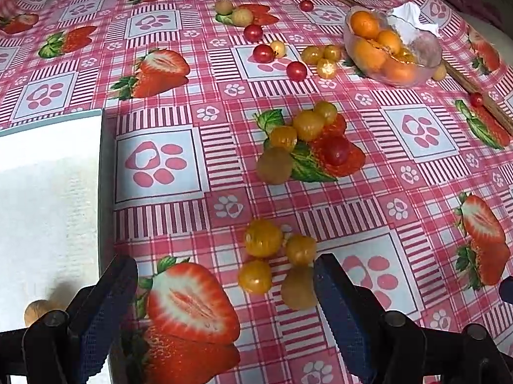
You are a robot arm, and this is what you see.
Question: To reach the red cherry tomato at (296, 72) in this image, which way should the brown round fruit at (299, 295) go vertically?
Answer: up

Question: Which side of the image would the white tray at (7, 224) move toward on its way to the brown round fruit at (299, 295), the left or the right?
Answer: right

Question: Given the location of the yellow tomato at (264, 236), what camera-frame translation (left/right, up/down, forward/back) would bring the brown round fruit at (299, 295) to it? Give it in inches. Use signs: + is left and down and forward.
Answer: +0.7, -1.2, +0.8

